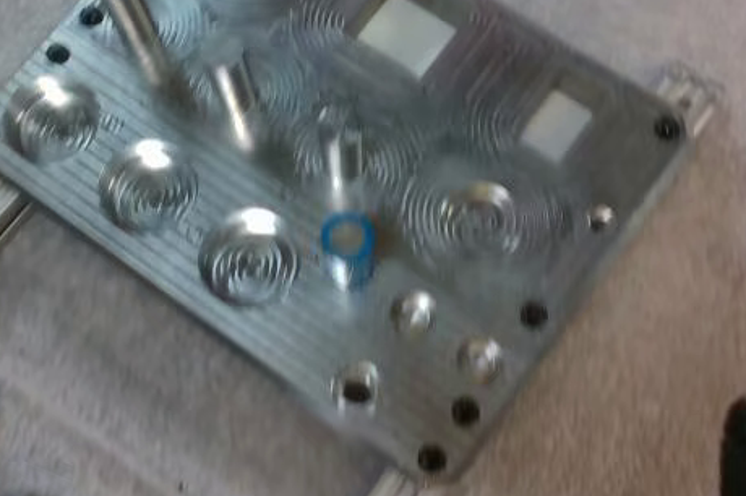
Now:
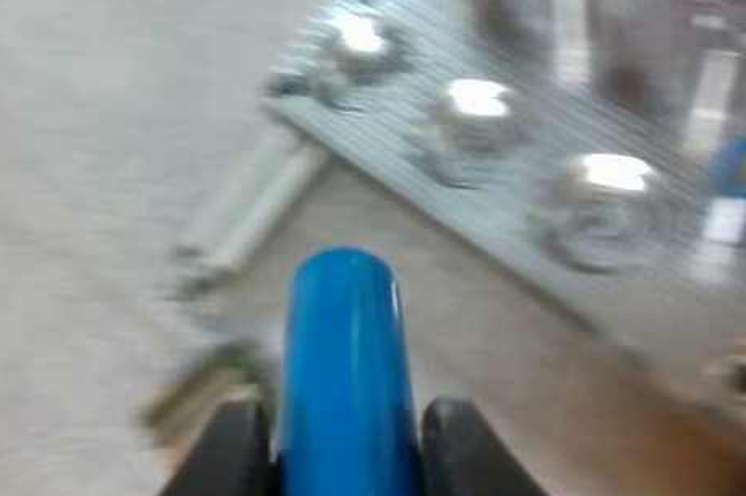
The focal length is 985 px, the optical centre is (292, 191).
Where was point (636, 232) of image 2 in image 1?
[277, 275]
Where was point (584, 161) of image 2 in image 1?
[242, 215]
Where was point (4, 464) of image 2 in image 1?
out of view
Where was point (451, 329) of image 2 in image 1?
[135, 345]
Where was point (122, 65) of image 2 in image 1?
out of view
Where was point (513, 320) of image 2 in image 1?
[186, 336]
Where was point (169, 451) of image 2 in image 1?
out of view
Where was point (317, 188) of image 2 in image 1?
[21, 221]
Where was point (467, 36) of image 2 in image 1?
[149, 103]
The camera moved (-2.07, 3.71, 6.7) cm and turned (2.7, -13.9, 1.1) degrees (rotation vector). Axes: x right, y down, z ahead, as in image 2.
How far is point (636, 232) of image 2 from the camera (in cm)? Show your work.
Same point in image 1: (277, 275)
Lens distortion: small
Without the rotation = (277, 275) rotated by (-2.7, 13.9, -1.1) degrees = (523, 323)
Shift in x = 523 − 636 = -113 px
Pixels from centre = 523 − 292 = 231 px
Depth = (focal length × move right − pixels from centre × move ahead) ÷ shift = (985 × (-2.07) − 231 × 6.7) ÷ (-113) = (-2038.95 − 1547.7) ÷ (-113) = -3586.65 ÷ (-113) = 31.7 cm
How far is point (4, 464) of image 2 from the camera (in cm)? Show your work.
Same point in image 1: out of view, so can't triangulate
Depth by eye ≈ 40.7 cm
